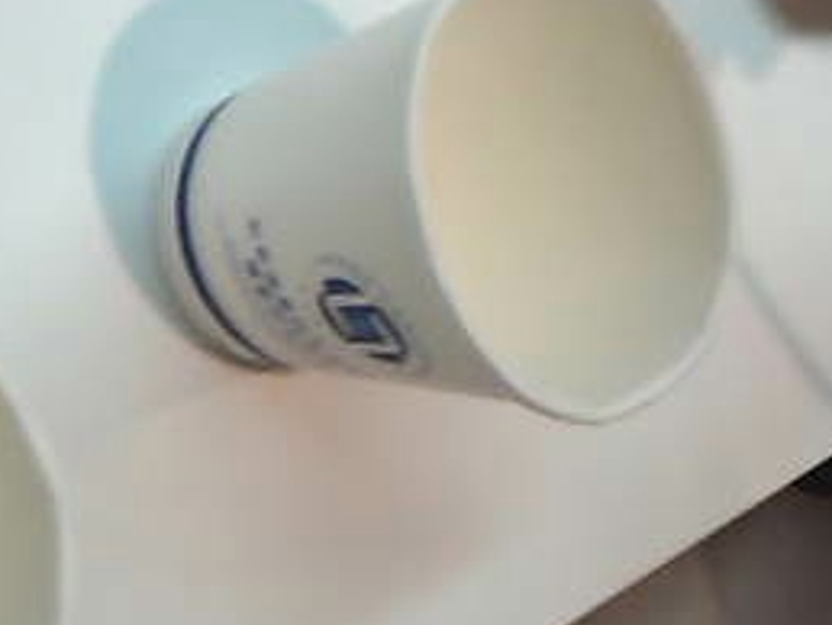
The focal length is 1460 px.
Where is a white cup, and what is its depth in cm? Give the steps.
Position in the image: (472, 201)
Edges: (236, 358), (710, 102)
Apparent size = √((710 − 236)² + (358 − 102)²) = 539 px
Actual size ≈ 9.7 cm
Depth = focal length × actual size ÷ apparent size = 1460 × 9.7 ÷ 539 = 26.3 cm
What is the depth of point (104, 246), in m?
0.27
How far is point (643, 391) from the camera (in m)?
0.23
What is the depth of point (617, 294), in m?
0.25
